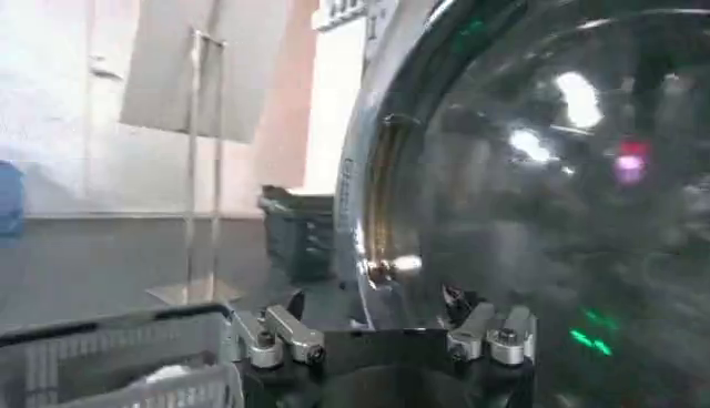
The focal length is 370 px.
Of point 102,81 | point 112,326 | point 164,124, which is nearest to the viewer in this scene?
point 112,326

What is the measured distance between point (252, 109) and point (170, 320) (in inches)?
41.09

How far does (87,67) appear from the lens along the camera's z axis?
8.610ft

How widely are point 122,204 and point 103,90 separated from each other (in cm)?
86.5

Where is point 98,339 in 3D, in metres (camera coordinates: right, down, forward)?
(-0.529, 0.260, 0.736)

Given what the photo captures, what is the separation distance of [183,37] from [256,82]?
33.7 centimetres

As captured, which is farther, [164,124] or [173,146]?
[173,146]

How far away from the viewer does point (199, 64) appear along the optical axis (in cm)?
133.8

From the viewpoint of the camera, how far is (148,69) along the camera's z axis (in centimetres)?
124.1

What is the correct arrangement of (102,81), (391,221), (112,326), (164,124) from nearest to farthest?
1. (391,221)
2. (112,326)
3. (164,124)
4. (102,81)

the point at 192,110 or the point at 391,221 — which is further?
the point at 192,110

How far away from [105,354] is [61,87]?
105.41 inches

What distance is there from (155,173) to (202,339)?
2.581 metres

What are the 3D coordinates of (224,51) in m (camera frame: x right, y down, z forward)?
(-0.519, -0.614, 1.406)

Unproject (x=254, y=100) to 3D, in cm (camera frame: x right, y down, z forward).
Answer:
(-45.2, -47.7, 158.0)

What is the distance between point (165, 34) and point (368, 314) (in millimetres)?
1247

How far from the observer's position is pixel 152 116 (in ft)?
4.282

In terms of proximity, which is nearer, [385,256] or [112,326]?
[385,256]

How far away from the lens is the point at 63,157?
103.52 inches

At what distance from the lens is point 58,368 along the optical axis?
2.305 feet

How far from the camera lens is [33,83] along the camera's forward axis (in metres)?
2.478

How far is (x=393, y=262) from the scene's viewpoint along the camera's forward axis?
1.711ft

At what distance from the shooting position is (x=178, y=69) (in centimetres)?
130.6
